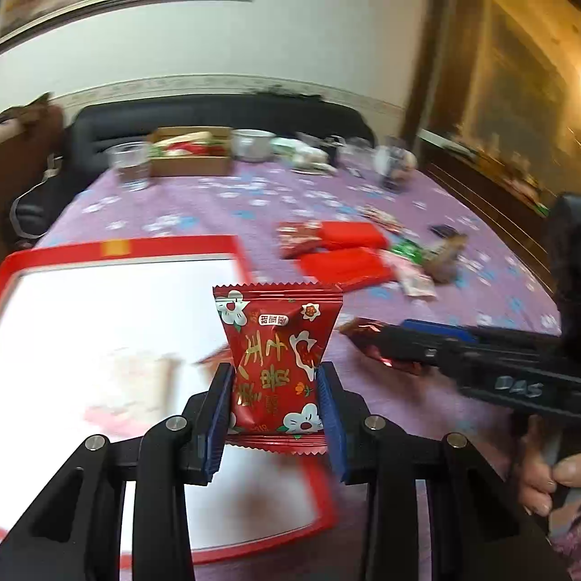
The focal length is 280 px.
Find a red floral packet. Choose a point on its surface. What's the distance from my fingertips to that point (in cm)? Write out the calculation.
Where the fingertips would meet: at (274, 370), depth ≈ 13.1 cm
Red floral packet: at (277, 328), depth ≈ 10.4 cm
Forward = object depth - fingertip depth = 10.4 - 13.1 = -2.7 cm
Right of the fingertips ≈ 0.1 cm
Down from the fingertips ≈ -2.3 cm
Straight-line distance = sqrt(forward^2 + right^2 + down^2) = sqrt((-2.7)^2 + 0.1^2 + (-2.3)^2) = 3.5 cm
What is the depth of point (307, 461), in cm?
13.6
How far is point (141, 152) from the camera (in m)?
0.378
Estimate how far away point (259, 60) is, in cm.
123.4
